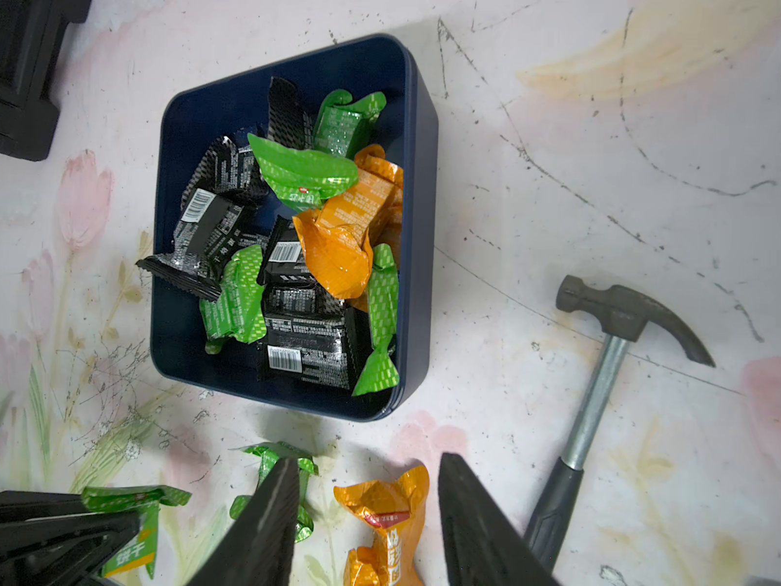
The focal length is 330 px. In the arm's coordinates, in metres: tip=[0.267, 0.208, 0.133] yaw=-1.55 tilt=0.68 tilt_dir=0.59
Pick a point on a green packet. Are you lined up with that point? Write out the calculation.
Green packet: at (380, 375)
Spot straight below the gripper: (444, 394)
Offset right in the image ≈ -0.018 m
Offset up in the image ≈ 0.017 m
Image right, in the arm's axes = (cos(yaw), sin(yaw)) = (cos(-1.55), sin(-1.55)) = (0.021, -1.000)
Image up, in the arm's axes = (-sin(yaw), cos(yaw)) = (1.000, 0.021)
Move = offset right · image right + offset up · image up = -0.018 · (0.021, -1.000) + 0.017 · (1.000, 0.021) = (0.017, 0.018) m
Target = tip + move = (0.267, 0.208) + (0.017, 0.018) = (0.284, 0.226) m
Distance to move = √(0.017² + 0.018²) = 0.025 m
Lined up (within 0.02 m)? 0.025 ≥ 0.02, so no
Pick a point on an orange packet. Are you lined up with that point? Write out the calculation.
Orange packet: at (387, 505)
Spot straight below the gripper: (444, 394)
Offset right in the image ≈ -0.030 m
Offset up in the image ≈ -0.060 m
Image right, in the arm's axes = (cos(yaw), sin(yaw)) = (cos(-1.55), sin(-1.55)) = (0.021, -1.000)
Image up, in the arm's axes = (-sin(yaw), cos(yaw)) = (1.000, 0.021)
Move = offset right · image right + offset up · image up = -0.030 · (0.021, -1.000) + (-0.060) · (1.000, 0.021) = (-0.061, 0.029) m
Target = tip + move = (0.267, 0.208) + (-0.061, 0.029) = (0.206, 0.237) m
Distance to move = √((-0.061)² + 0.029²) = 0.068 m
Lined up (within 0.02 m)? 0.068 ≥ 0.02, so no
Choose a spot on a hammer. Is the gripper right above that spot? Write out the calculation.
Hammer: at (621, 308)
Spot straight below the gripper: (444, 394)
Offset right in the image ≈ 0.089 m
Offset up in the image ≈ 0.048 m
Image right, in the arm's axes = (cos(yaw), sin(yaw)) = (cos(-1.55), sin(-1.55)) = (0.021, -1.000)
Image up, in the arm's axes = (-sin(yaw), cos(yaw)) = (1.000, 0.021)
Move = offset right · image right + offset up · image up = 0.089 · (0.021, -1.000) + 0.048 · (1.000, 0.021) = (0.050, -0.088) m
Target = tip + move = (0.267, 0.208) + (0.050, -0.088) = (0.317, 0.120) m
Distance to move = √(0.050² + (-0.088)²) = 0.101 m
Lined up (within 0.02 m)? 0.101 ≥ 0.02, so no
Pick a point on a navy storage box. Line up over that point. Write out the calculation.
Navy storage box: at (364, 66)
Spot straight below the gripper: (444, 394)
Offset right in the image ≈ -0.033 m
Offset up in the image ≈ 0.178 m
Image right, in the arm's axes = (cos(yaw), sin(yaw)) = (cos(-1.55), sin(-1.55)) = (0.021, -1.000)
Image up, in the arm's axes = (-sin(yaw), cos(yaw)) = (1.000, 0.021)
Move = offset right · image right + offset up · image up = -0.033 · (0.021, -1.000) + 0.178 · (1.000, 0.021) = (0.177, 0.037) m
Target = tip + move = (0.267, 0.208) + (0.177, 0.037) = (0.444, 0.245) m
Distance to move = √(0.177² + 0.037²) = 0.181 m
Lined up before the move (within 0.02 m)? 0.181 ≥ 0.02, so no
